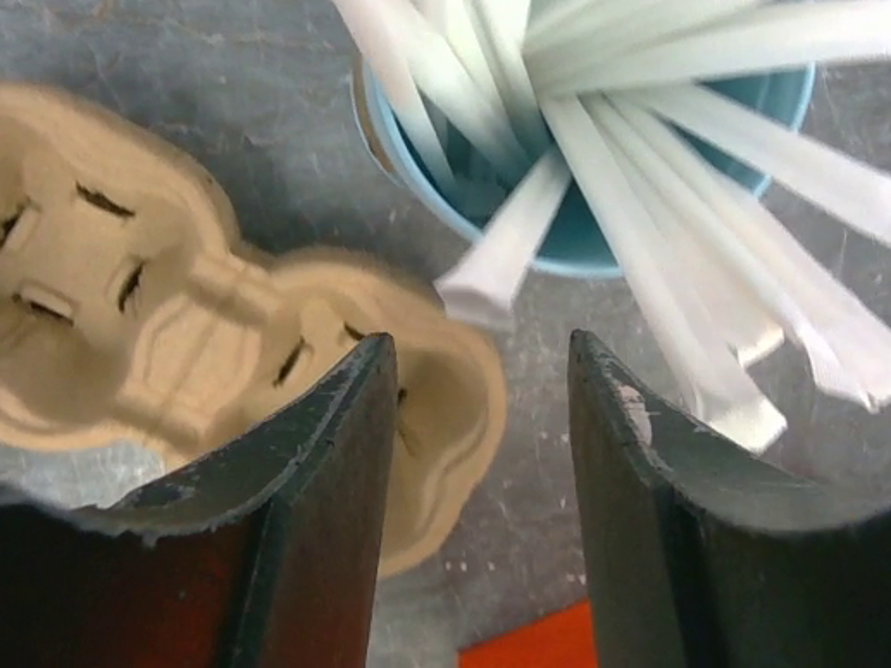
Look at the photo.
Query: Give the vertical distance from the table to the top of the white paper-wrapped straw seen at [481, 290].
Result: Approximately 0.192 m.
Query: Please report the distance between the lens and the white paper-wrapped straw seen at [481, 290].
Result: Approximately 0.131 m.
